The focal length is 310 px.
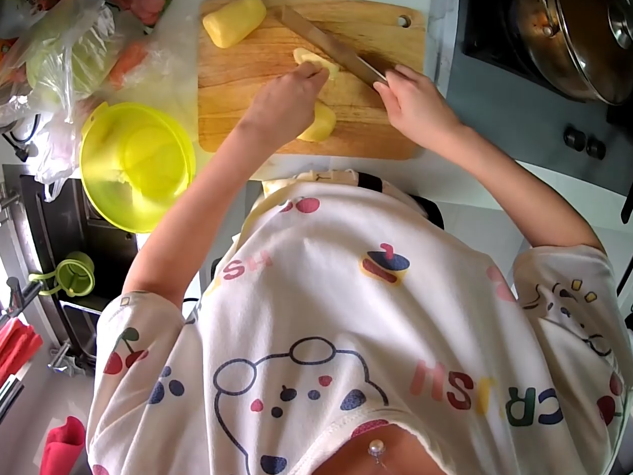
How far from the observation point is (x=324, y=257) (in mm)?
271

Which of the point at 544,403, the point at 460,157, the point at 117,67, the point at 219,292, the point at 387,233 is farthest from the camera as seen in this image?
the point at 117,67

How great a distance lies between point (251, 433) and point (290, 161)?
413 mm

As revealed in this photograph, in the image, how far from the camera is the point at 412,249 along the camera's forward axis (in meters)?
0.256

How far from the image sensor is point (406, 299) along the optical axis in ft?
0.754

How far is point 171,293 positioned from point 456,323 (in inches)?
11.87

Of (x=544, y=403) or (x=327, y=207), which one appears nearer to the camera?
(x=544, y=403)

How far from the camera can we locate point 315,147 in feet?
1.525

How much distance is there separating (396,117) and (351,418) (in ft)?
1.056

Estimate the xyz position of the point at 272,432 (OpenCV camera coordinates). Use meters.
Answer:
(-0.026, 0.123, 0.167)

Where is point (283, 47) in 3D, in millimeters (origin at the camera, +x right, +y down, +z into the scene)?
(-47, -279, 395)

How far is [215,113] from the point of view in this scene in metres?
0.438

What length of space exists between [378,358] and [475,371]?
0.070 meters

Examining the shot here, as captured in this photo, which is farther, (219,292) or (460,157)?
(460,157)

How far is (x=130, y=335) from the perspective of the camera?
0.775ft

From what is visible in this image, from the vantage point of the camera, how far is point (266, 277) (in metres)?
0.255

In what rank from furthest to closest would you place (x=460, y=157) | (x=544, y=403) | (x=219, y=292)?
(x=460, y=157), (x=219, y=292), (x=544, y=403)

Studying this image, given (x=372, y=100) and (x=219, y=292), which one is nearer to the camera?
(x=219, y=292)

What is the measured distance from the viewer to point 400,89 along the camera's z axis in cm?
31.9

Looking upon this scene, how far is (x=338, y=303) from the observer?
9.66 inches

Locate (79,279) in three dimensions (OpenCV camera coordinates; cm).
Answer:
(-69.8, 14.0, 72.3)

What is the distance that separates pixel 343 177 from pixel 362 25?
240mm

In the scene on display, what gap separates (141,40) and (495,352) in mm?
578
